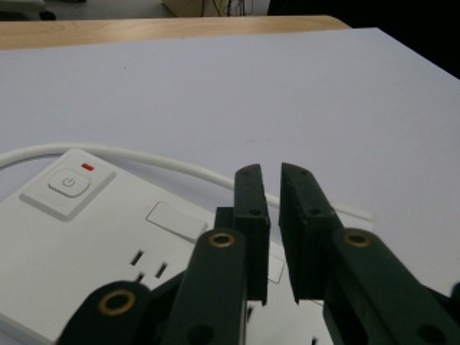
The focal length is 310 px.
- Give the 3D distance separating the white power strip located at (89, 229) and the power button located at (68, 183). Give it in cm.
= 2.9
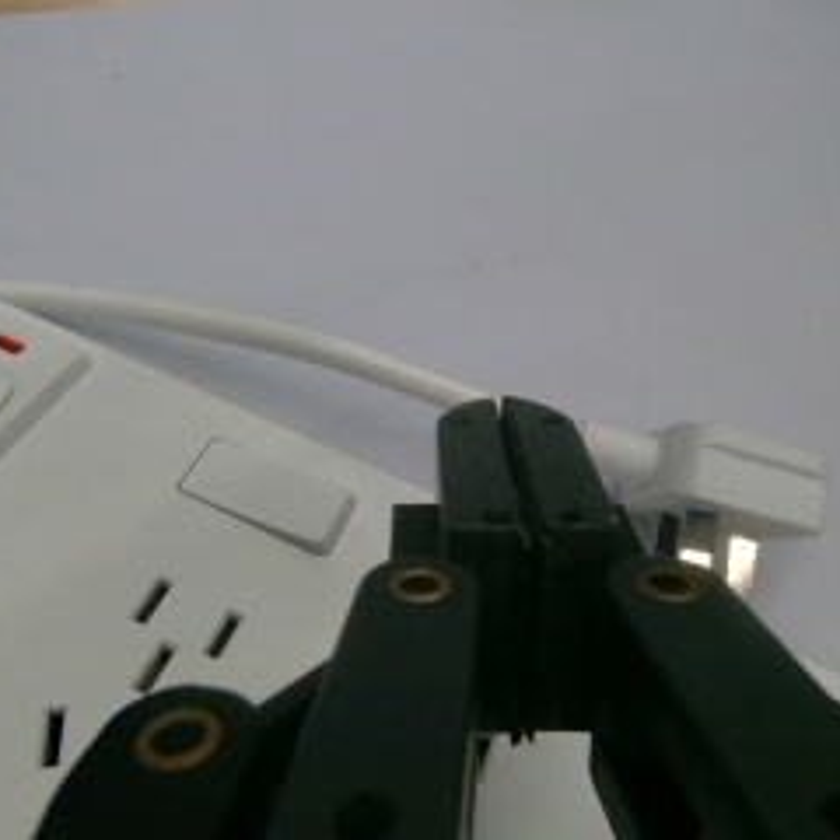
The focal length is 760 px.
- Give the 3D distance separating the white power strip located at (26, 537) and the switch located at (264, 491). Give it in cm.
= 3.9
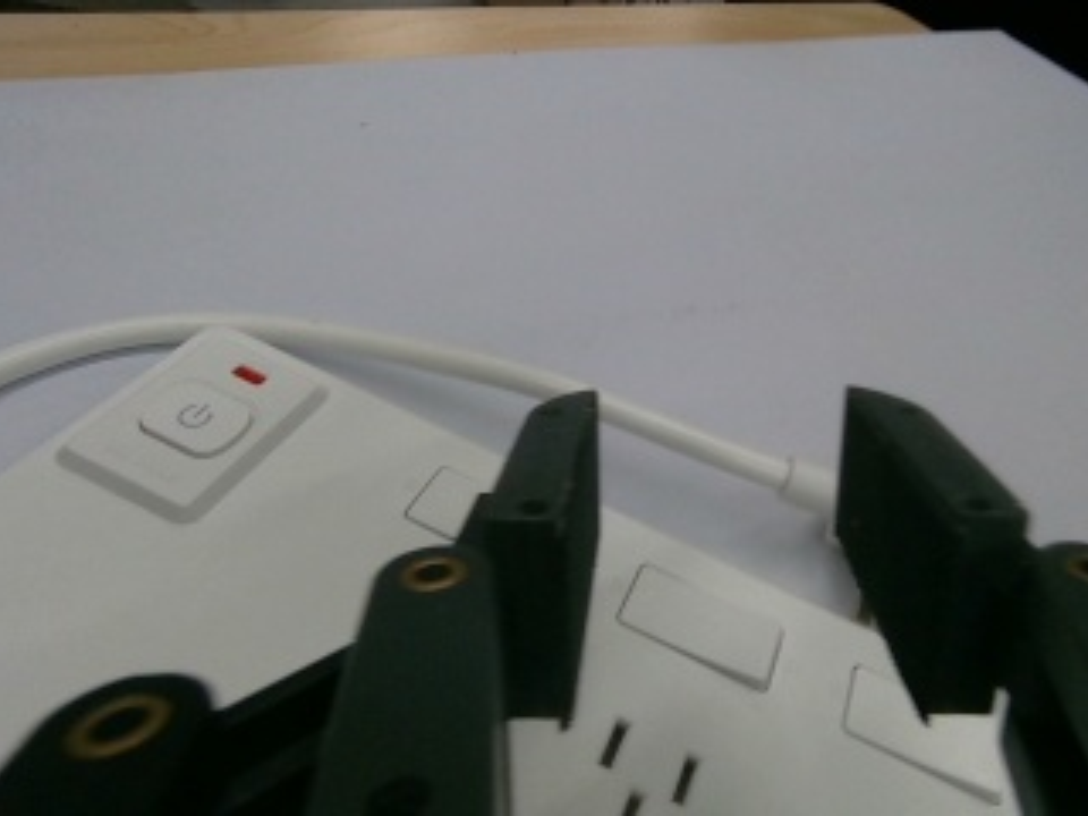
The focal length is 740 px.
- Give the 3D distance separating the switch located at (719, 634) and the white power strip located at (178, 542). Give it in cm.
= 9.5
